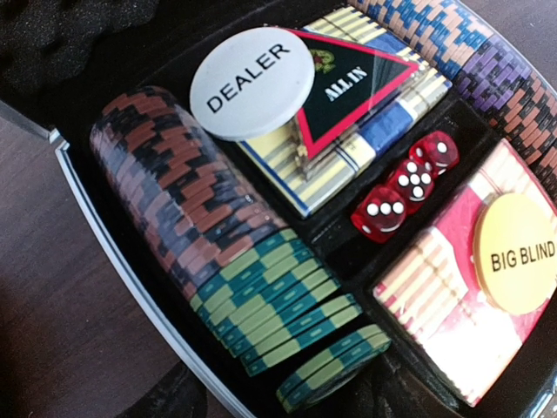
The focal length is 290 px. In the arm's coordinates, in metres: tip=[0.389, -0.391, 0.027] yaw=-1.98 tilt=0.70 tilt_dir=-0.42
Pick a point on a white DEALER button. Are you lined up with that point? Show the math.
White DEALER button: at (252, 84)
Going straight down, the gripper lands at: (289, 369)
Error right in the picture ~ -0.012 m
Error up in the picture ~ 0.094 m
Picture right, in the arm's axes = (cos(yaw), sin(yaw)) = (cos(-1.98), sin(-1.98)) = (-0.398, -0.917)
Picture up, in the arm's axes = (-sin(yaw), cos(yaw)) = (0.917, -0.398)
Move = error right * picture right + error up * picture up = -0.012 * (-0.398, -0.917) + 0.094 * (0.917, -0.398) = (0.091, -0.026) m
Goal = tip + move = (0.389, -0.391) + (0.091, -0.026) = (0.480, -0.417) m
Length of the move = sqrt(0.091**2 + (-0.026)**2) = 0.095 m
Lined up (within 0.02 m)? 0.095 >= 0.02, so no
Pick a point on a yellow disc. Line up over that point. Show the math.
Yellow disc: at (515, 257)
Going straight down, the gripper lands at: (289, 369)
Error right in the picture ~ 0.085 m
Error up in the picture ~ 0.035 m
Picture right, in the arm's axes = (cos(yaw), sin(yaw)) = (cos(-1.98), sin(-1.98)) = (-0.398, -0.917)
Picture up, in the arm's axes = (-sin(yaw), cos(yaw)) = (0.917, -0.398)
Move = error right * picture right + error up * picture up = 0.085 * (-0.398, -0.917) + 0.035 * (0.917, -0.398) = (-0.002, -0.092) m
Goal = tip + move = (0.389, -0.391) + (-0.002, -0.092) = (0.387, -0.483) m
Length of the move = sqrt((-0.002)**2 + (-0.092)**2) = 0.092 m
Lined up to begin with (within 0.02 m)? 0.092 >= 0.02, so no
